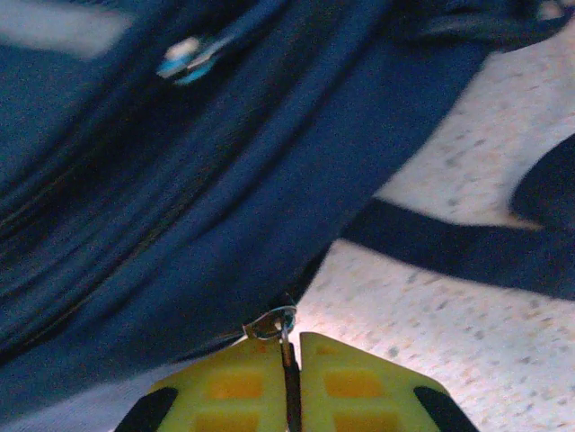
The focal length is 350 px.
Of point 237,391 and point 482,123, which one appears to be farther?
point 482,123

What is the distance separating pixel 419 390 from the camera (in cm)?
6.2

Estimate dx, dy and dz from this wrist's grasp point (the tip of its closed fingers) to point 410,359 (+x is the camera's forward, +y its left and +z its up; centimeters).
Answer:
(5.1, -4.9, -2.3)

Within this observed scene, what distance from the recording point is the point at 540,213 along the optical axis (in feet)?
0.465

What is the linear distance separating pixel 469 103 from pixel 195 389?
154 millimetres

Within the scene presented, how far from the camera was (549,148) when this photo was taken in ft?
0.477

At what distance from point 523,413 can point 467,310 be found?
0.043 metres

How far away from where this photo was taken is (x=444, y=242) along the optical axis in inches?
5.77

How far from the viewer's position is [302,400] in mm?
61

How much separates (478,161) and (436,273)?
51 millimetres

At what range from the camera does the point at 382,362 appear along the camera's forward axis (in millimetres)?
72

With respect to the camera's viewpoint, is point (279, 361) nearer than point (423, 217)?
Yes

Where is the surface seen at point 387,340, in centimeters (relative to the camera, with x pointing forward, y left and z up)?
(14.6, -4.1, -5.0)

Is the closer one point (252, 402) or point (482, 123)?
point (252, 402)

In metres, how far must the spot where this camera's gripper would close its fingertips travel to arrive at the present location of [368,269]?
0.068

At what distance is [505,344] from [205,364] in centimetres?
12.5

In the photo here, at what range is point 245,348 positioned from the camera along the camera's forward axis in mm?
79

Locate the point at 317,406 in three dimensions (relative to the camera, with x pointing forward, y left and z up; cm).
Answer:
(5.8, -0.5, -3.1)

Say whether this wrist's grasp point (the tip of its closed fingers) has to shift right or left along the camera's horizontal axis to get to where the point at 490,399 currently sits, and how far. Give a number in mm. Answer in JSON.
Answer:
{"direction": "right", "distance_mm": 78}

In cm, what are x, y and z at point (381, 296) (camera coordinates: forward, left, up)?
(14.9, -3.9, -3.3)

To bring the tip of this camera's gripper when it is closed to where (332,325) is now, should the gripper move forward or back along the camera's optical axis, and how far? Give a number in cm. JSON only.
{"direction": "forward", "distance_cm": 5.7}

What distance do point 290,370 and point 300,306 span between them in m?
0.080

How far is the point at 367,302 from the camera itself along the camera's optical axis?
0.149m

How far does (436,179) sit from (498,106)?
0.042 meters

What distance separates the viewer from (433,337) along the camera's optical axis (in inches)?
5.65
